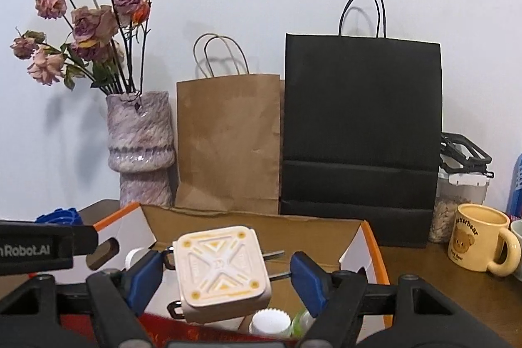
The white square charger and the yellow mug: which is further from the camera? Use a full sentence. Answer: Out of the white square charger and the yellow mug, the one further from the camera is the yellow mug.
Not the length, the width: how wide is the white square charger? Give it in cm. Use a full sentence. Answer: Side to side, the width of the white square charger is about 3.9cm.
